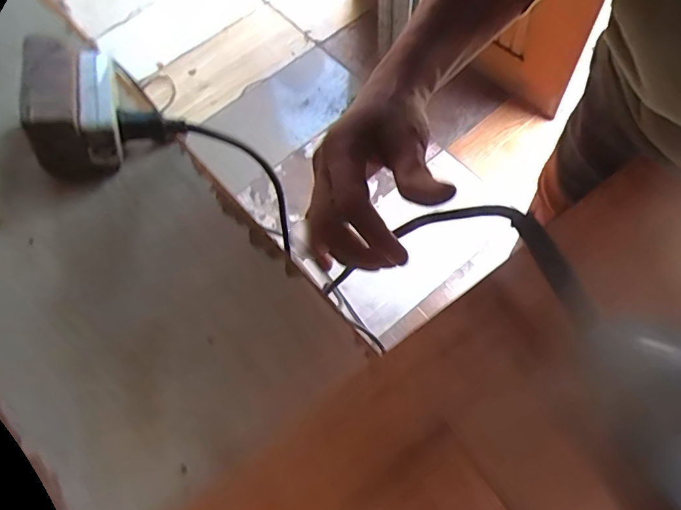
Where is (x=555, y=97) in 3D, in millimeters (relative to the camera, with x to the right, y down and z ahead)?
(618, -452, 1313)

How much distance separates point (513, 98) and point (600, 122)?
968 mm

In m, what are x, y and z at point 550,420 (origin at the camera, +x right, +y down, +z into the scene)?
(0.108, 0.086, 0.235)

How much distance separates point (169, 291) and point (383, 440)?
0.548 feet

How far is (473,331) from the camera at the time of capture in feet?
0.828

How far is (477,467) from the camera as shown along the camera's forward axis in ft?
0.757

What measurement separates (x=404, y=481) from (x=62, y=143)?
0.300 m

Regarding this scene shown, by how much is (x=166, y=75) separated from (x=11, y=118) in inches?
49.31

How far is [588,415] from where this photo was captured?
0.762 feet

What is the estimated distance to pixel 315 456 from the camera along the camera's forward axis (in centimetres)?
23.2

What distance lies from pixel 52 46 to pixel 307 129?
1155 millimetres

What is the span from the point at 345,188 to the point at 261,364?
12.4 centimetres

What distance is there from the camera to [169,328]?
0.959 feet

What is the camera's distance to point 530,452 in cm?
23.1

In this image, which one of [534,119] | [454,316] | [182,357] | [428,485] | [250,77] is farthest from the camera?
[250,77]

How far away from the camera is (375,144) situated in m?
0.296

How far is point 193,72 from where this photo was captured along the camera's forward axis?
1.520m

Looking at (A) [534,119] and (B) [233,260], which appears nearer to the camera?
(B) [233,260]

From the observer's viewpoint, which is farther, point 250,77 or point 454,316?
point 250,77

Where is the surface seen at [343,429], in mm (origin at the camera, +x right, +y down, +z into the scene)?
(2, 90, 236)

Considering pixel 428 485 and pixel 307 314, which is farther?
pixel 307 314

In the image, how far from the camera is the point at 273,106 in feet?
4.886

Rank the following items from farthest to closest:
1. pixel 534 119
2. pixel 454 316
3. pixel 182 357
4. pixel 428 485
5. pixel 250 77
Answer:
pixel 250 77 > pixel 534 119 > pixel 182 357 > pixel 454 316 > pixel 428 485
